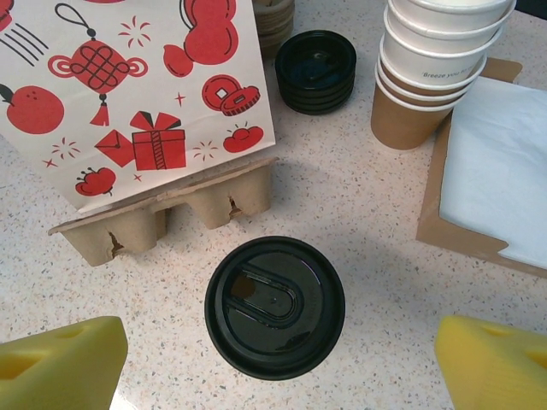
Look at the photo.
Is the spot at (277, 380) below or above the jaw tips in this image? below
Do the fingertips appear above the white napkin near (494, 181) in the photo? no
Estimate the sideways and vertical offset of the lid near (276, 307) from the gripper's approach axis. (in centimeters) left: 0.1; down: 7.1
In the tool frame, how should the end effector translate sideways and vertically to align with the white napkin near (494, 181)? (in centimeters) right: 21.3; down: 4.8
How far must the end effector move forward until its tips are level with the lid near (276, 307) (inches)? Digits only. 3.4
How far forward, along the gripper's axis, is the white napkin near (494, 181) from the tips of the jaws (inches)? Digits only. 9.3
